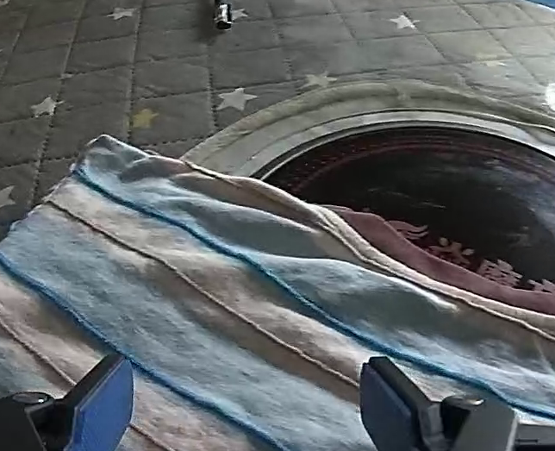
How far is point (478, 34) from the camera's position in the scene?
487 millimetres

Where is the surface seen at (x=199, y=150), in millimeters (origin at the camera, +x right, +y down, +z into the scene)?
(-46, -44, 378)

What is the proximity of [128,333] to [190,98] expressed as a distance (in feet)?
0.691

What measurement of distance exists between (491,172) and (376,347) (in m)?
0.152

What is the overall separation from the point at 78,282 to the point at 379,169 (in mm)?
182

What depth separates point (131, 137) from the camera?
0.391m

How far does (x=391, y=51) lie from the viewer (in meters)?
0.463

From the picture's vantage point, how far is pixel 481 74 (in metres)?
0.436

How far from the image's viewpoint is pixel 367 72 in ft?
1.439

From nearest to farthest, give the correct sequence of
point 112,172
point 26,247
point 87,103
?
point 26,247 < point 112,172 < point 87,103

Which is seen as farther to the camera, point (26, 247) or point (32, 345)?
point (26, 247)

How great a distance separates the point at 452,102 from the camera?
414mm

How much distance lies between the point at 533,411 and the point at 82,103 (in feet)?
1.124

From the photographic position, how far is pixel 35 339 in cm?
24.9

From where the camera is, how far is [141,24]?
516mm

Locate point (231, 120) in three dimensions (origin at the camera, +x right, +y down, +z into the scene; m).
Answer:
(-0.029, -0.066, 0.400)

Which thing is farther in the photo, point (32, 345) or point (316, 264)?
point (316, 264)

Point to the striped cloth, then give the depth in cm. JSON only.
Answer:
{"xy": [246, 323], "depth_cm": 26.3}
